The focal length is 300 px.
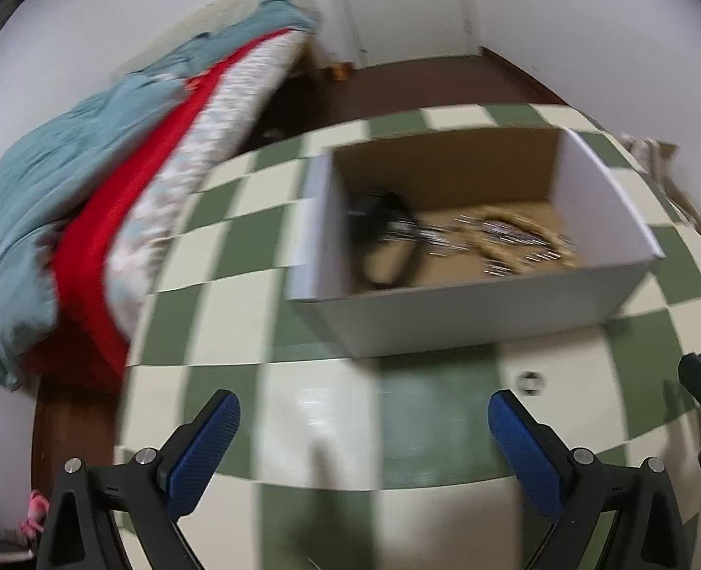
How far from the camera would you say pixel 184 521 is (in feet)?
0.445

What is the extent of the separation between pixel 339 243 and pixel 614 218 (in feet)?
0.546

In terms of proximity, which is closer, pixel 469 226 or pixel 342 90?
pixel 469 226

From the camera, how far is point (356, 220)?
0.638 ft

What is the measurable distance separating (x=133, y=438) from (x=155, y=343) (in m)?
0.088

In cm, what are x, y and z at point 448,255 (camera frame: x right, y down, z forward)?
(6.6, -2.0, 19.5)

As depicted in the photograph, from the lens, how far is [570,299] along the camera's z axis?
0.379 ft

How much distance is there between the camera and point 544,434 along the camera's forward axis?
69 mm

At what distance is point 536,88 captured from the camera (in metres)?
1.079

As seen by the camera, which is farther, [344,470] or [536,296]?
[344,470]

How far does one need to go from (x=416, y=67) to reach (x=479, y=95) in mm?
624

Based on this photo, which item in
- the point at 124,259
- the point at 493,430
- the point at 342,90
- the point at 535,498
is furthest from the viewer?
the point at 342,90

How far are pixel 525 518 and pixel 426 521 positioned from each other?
53 mm

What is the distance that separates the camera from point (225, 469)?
0.154 m

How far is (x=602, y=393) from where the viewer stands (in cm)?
11.9

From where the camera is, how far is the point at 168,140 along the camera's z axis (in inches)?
17.78

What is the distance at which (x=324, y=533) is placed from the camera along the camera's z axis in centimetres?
12.1

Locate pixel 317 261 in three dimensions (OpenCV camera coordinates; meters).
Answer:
(-0.015, -0.011, 0.139)

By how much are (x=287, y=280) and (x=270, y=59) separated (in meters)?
1.054

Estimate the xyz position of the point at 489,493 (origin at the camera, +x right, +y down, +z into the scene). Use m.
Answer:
(0.069, 0.104, 0.113)

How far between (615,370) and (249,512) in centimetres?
23.6

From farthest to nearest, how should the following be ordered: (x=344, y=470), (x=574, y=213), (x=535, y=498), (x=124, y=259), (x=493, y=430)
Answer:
(x=124, y=259), (x=574, y=213), (x=344, y=470), (x=493, y=430), (x=535, y=498)

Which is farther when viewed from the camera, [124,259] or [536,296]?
[124,259]
